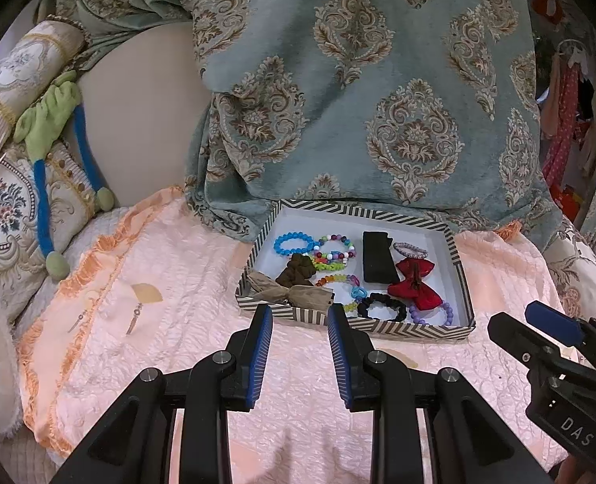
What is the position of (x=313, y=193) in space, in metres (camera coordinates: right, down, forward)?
(0.030, -0.094, 0.465)

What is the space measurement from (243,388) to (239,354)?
16mm

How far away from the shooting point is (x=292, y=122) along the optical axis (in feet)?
1.40

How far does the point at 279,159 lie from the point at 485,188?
1.498 feet

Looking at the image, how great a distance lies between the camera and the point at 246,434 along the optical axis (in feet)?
0.64

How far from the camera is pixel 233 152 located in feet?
1.36

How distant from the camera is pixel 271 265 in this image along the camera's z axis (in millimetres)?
388

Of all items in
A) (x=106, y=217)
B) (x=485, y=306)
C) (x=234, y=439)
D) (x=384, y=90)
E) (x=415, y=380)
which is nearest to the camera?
(x=415, y=380)

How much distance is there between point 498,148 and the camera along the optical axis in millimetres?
373

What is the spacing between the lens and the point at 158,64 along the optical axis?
406 mm

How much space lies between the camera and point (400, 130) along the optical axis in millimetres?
413

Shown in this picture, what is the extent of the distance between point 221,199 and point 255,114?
0.19 meters

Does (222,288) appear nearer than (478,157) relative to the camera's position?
Yes

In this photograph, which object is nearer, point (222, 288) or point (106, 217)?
point (222, 288)

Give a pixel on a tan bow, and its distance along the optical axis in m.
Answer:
(291, 293), 0.308 m

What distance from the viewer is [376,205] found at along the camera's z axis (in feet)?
1.51

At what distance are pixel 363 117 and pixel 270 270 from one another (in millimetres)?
333

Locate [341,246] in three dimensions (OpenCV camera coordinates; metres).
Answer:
(0.074, 0.008, 0.412)
